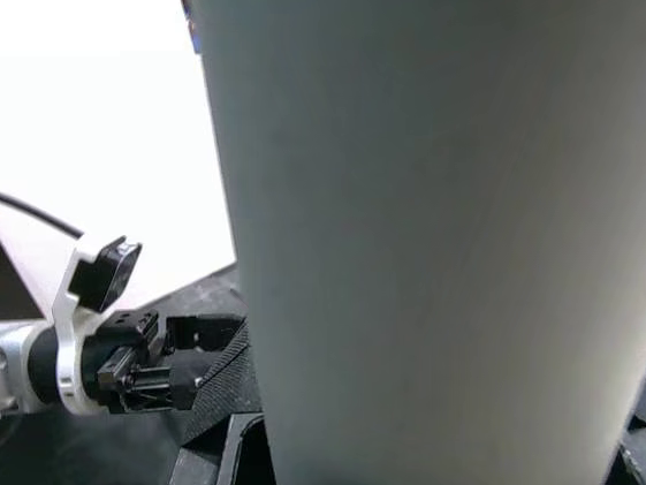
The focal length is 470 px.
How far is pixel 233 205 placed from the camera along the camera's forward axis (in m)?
0.050

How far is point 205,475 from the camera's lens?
0.203ft

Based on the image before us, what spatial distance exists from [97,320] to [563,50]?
312mm

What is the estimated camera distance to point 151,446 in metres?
0.383

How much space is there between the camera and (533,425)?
4.7cm

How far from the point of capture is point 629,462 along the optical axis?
6.1 centimetres

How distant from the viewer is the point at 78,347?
0.285 meters

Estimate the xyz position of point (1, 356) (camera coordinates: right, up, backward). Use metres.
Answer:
(-0.191, -0.068, -0.284)

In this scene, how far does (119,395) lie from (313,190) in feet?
0.938

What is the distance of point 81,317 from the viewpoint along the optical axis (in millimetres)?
282

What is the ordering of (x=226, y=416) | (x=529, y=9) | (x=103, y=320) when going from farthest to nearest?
(x=103, y=320)
(x=226, y=416)
(x=529, y=9)

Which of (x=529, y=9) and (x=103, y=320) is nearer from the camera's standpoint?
(x=529, y=9)

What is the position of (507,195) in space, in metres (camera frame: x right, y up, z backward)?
(0.014, 0.004, -0.036)

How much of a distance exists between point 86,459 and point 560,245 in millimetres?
438

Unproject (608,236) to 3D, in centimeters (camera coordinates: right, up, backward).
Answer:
(2.3, 0.0, -3.7)

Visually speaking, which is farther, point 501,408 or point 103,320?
point 103,320

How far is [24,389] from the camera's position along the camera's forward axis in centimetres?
28.7

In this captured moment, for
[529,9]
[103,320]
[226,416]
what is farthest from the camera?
[103,320]

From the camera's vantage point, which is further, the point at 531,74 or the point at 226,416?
the point at 226,416

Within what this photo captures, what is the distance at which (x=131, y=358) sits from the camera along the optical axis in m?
0.290

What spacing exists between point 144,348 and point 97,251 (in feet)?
0.245
